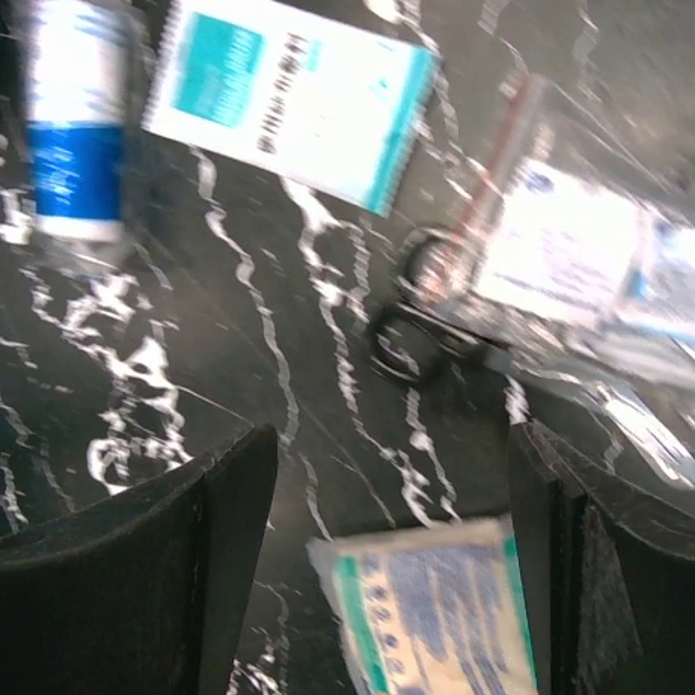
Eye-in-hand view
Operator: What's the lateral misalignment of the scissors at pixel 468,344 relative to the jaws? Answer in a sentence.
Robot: The arm's lateral step to align the jaws with the scissors at pixel 468,344 is 2.6 cm right.
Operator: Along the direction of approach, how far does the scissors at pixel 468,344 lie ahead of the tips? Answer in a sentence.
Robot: Projected onto the approach axis, the distance from the fingertips to the scissors at pixel 468,344 comes to 6.5 cm.
